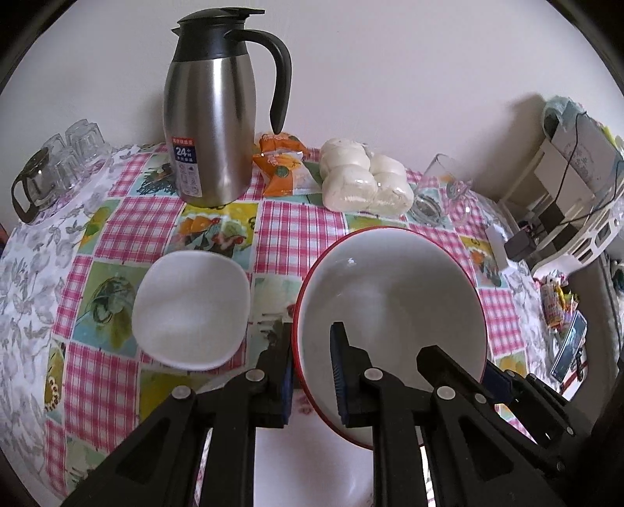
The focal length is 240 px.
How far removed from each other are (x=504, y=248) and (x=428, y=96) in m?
0.357

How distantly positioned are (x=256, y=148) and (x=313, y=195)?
5.33 inches

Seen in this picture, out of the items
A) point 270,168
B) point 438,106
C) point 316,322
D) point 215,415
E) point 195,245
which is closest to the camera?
point 215,415

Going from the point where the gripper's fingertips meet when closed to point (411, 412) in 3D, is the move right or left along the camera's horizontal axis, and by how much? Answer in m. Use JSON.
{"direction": "right", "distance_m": 0.032}

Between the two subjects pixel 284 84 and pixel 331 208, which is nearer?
pixel 284 84

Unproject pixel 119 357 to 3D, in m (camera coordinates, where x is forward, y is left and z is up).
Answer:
(0.194, 0.218, -0.101)

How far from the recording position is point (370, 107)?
0.389m

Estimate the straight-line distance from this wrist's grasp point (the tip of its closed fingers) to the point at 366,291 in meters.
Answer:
0.051

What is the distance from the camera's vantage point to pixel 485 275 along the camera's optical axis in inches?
14.57

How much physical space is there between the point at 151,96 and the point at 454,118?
0.652 meters

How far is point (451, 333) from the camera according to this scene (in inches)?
5.26

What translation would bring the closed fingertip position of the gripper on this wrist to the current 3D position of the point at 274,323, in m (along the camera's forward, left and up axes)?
(0.129, 0.041, -0.027)

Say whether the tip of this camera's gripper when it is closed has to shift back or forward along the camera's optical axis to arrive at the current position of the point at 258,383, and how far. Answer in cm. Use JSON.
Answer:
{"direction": "back", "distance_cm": 5.5}

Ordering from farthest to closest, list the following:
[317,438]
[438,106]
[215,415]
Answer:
[438,106] → [317,438] → [215,415]

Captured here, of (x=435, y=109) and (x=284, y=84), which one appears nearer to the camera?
(x=284, y=84)

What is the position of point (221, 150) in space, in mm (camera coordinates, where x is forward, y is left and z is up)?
(257, 111, 146)

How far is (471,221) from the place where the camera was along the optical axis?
45.1cm

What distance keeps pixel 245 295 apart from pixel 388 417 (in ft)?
0.560

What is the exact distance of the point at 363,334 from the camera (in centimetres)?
15.8

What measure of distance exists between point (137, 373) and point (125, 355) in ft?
0.087

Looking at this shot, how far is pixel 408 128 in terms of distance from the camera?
425 mm

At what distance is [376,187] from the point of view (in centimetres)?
32.5

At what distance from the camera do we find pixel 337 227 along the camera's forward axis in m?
0.345

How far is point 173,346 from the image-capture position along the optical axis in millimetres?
180

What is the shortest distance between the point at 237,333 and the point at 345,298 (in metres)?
0.096

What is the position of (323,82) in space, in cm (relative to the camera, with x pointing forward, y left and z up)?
(34.5, -2.2, 34.3)

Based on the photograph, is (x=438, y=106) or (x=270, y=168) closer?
(x=270, y=168)
